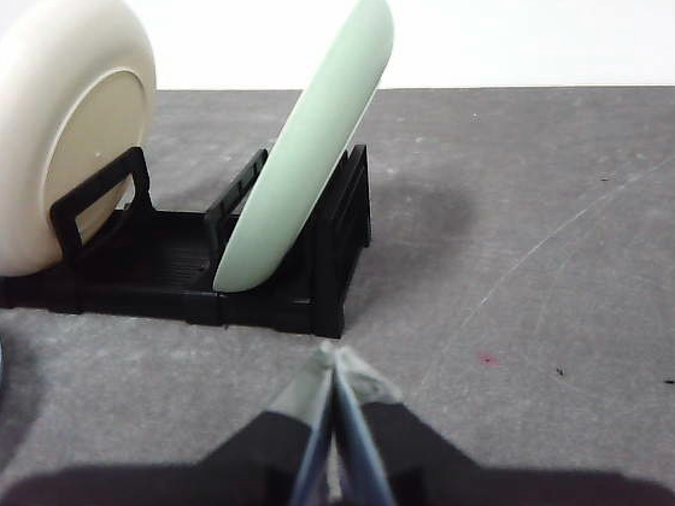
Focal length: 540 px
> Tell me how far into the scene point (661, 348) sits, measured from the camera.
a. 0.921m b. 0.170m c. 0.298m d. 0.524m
c
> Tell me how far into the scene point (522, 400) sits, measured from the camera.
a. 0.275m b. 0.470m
a
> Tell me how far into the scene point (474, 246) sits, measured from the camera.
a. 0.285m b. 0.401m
b
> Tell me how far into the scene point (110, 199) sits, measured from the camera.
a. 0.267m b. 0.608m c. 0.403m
c
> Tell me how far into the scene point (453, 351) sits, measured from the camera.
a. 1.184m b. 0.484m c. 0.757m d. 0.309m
d
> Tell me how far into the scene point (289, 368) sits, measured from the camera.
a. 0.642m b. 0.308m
b
